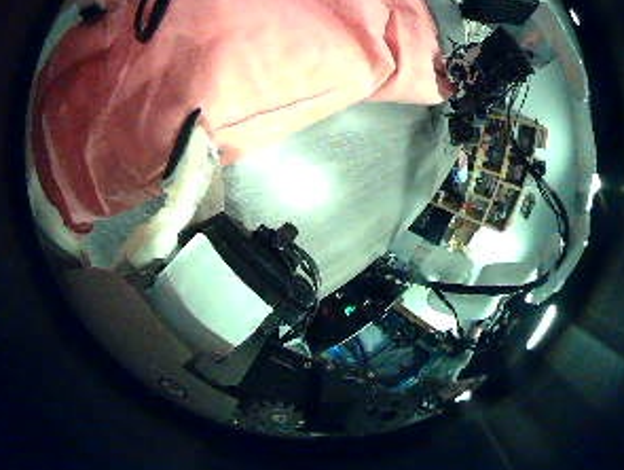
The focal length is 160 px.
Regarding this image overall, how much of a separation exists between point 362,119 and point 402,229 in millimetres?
329

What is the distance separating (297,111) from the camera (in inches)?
3.17

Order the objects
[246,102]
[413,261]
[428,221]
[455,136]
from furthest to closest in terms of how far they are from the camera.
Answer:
1. [428,221]
2. [413,261]
3. [455,136]
4. [246,102]

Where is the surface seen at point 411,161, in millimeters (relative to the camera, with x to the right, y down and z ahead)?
(180, -111, 237)

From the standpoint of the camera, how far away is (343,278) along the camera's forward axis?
0.34 metres

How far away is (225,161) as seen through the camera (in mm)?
88

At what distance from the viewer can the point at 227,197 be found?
0.12 m

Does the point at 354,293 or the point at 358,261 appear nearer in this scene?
the point at 358,261

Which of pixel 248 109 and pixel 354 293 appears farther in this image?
pixel 354 293

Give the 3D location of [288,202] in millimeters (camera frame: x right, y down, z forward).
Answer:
(-22, -30, 151)

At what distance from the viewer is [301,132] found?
0.11 metres

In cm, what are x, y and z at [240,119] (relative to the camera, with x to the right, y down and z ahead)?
(-4.3, -6.0, 6.9)

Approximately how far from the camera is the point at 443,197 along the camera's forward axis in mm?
2097

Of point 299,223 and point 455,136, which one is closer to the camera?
point 299,223

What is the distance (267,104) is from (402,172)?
0.25 m

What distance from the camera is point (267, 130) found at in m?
0.08

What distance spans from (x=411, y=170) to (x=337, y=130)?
0.21 m

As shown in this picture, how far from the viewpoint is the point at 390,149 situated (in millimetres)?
184

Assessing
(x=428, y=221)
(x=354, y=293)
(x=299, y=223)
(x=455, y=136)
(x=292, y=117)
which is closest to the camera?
(x=292, y=117)

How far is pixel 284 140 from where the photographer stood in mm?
110

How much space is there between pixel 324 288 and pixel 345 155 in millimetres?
247

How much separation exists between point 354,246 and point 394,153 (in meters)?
0.16

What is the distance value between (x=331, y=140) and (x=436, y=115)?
0.30 metres
